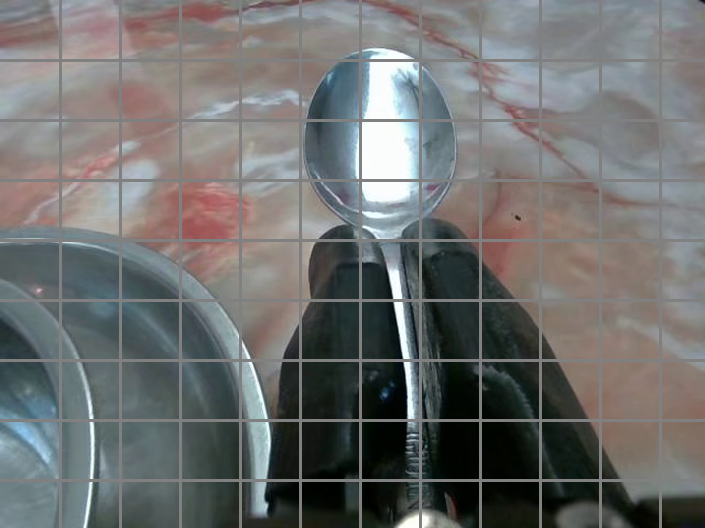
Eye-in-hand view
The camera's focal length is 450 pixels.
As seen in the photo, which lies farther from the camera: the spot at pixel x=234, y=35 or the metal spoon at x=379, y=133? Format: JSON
{"result": "spot at pixel x=234, y=35"}

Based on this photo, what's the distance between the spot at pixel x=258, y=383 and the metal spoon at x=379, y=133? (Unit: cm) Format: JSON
{"result_cm": 7.1}

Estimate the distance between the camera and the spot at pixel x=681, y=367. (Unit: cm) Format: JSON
{"result_cm": 13.7}

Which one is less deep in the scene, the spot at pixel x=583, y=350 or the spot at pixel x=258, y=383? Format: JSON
{"result": "spot at pixel x=258, y=383"}

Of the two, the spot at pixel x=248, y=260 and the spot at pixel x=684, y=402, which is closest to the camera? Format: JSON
{"result": "spot at pixel x=684, y=402"}

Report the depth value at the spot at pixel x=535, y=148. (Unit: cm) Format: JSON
{"result_cm": 22.5}

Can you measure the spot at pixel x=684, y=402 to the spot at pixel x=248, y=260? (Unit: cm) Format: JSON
{"result_cm": 15.2}

